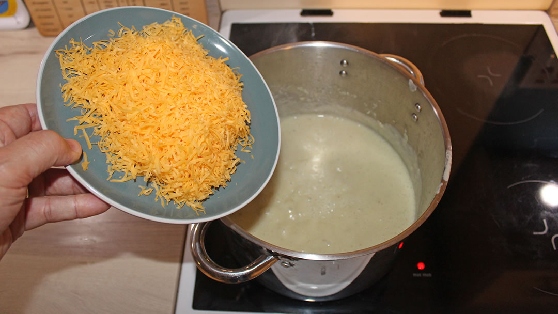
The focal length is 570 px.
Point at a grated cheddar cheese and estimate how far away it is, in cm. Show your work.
Location: (158, 109)
Edges: (73, 39), (230, 174)
Size in pixels = sqrt((230 - 73)**2 + (174 - 39)**2) = 207 px
True size ~ 16.0 cm
Distance = focal length * true size / size in pixels = 570 * 16.0 / 207 = 44.1 cm
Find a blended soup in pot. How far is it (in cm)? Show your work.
Location: (332, 189)
Edges: (230, 216), (409, 174)
Size in pixels = sqrt((409 - 230)**2 + (216 - 174)**2) = 184 px
True size ~ 19.6 cm
Distance = focal length * true size / size in pixels = 570 * 19.6 / 184 = 60.7 cm
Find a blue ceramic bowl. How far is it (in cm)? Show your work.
Location: (130, 189)
Edges: (44, 57), (270, 175)
Size in pixels = sqrt((270 - 44)**2 + (175 - 57)**2) = 255 px
True size ~ 20.8 cm
Distance = focal length * true size / size in pixels = 570 * 20.8 / 255 = 46.5 cm
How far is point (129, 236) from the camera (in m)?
0.551
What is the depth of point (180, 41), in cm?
47.9
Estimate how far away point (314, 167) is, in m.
0.634
